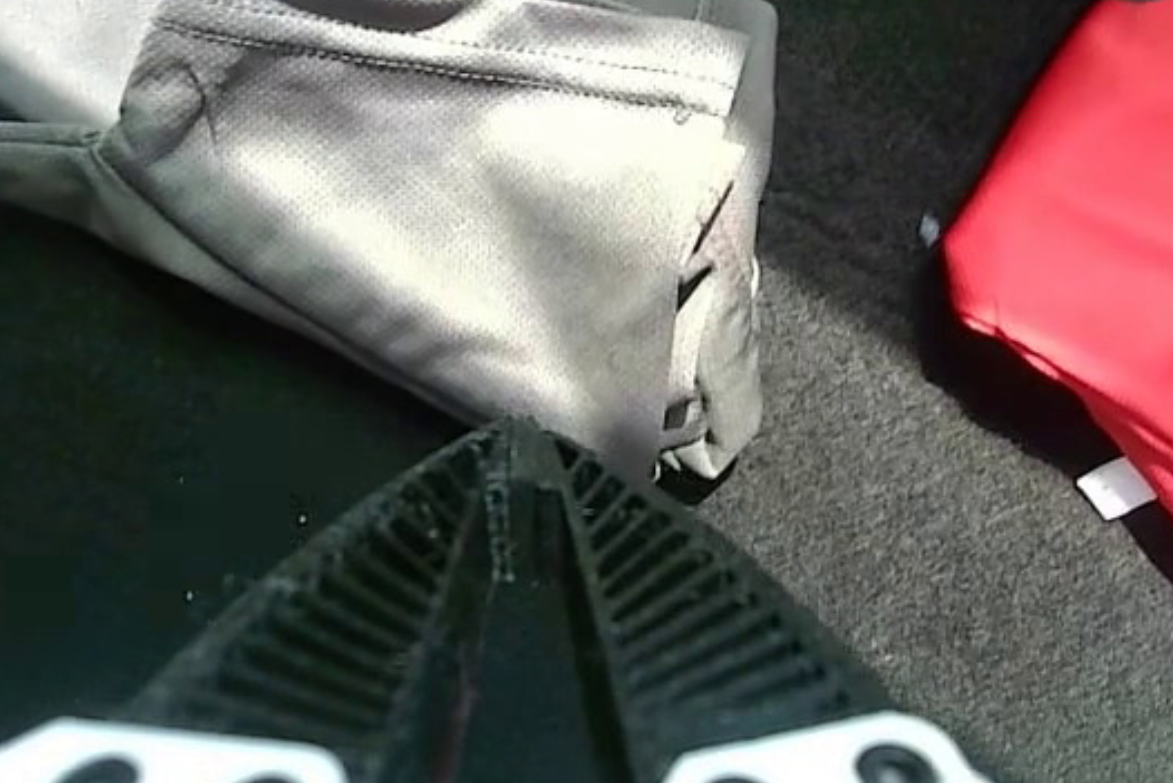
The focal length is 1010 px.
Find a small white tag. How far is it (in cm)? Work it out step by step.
Location: (1116, 485)
Opposite edges: (1102, 464), (1128, 513)
Size in the image = sqrt((1128 - 1102)^2 + (513 - 464)^2) = 55 px
True size ≈ 1.5 cm
Distance = focal length * true size / size in the image = 1010 * 1.5 / 55 = 27.5 cm
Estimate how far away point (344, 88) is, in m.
0.210
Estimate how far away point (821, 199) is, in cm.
25.7
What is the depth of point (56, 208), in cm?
22.0
